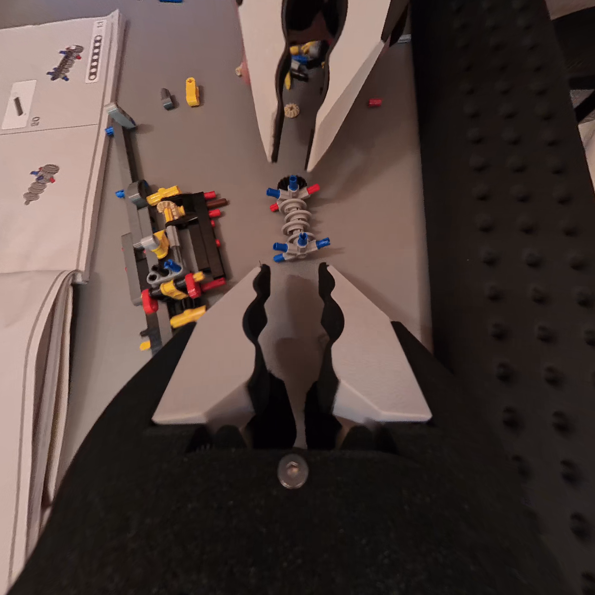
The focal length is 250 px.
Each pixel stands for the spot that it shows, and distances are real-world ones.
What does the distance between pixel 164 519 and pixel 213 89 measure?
28.5cm

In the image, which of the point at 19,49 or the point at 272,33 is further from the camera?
the point at 19,49

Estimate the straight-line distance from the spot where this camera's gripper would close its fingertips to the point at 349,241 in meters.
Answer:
0.050

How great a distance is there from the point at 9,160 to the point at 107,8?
0.620 feet

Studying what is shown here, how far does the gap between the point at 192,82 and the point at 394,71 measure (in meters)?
0.170

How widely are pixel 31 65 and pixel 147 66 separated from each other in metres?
0.109

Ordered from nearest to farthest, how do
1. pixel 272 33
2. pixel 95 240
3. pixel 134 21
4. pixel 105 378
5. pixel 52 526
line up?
pixel 52 526 < pixel 272 33 < pixel 105 378 < pixel 95 240 < pixel 134 21

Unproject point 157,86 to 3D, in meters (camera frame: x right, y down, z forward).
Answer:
(-0.124, -0.187, 0.221)

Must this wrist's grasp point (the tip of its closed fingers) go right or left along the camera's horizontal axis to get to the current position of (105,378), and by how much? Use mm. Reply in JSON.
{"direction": "left", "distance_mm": 124}

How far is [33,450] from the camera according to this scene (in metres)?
0.142

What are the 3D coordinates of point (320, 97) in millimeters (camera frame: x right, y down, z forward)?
(19, -167, 209)

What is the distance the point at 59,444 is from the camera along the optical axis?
0.498ft

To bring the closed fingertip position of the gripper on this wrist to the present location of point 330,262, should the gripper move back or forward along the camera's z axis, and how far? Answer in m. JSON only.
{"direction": "forward", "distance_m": 0.020}

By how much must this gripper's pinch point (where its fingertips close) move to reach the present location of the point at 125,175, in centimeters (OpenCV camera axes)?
(-13.1, -7.9, 3.8)

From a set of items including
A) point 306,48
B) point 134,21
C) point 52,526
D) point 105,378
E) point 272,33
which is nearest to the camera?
point 52,526

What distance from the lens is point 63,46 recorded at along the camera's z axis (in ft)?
0.772

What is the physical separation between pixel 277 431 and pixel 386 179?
18.9cm

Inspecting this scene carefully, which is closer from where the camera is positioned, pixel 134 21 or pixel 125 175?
pixel 125 175

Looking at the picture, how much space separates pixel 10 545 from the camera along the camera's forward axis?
13.4 cm

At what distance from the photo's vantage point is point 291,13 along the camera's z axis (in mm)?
133

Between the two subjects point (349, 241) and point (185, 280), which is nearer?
point (185, 280)

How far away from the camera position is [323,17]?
15.0 cm

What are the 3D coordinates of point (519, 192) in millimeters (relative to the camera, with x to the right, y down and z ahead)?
(138, -65, 155)

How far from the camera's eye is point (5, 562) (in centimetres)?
13.3

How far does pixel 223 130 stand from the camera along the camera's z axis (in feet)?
0.675

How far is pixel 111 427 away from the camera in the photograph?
61mm

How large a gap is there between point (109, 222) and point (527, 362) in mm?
285
